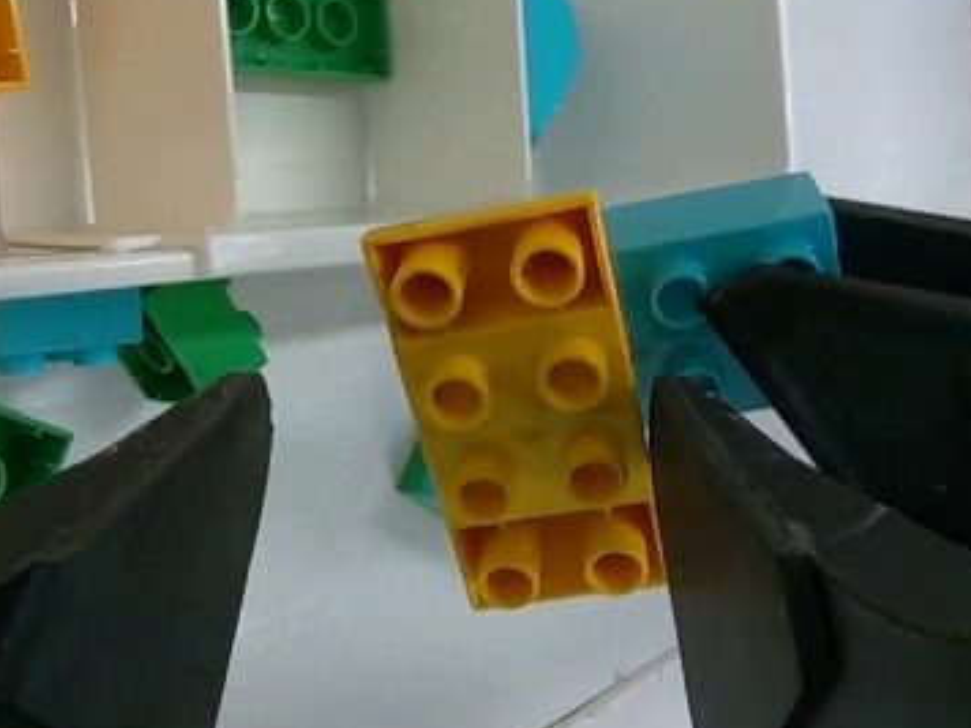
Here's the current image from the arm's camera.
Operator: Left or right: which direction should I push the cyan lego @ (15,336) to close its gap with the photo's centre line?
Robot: right
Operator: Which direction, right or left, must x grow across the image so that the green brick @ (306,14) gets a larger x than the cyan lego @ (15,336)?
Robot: right
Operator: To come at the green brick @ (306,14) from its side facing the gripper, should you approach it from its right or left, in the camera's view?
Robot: right
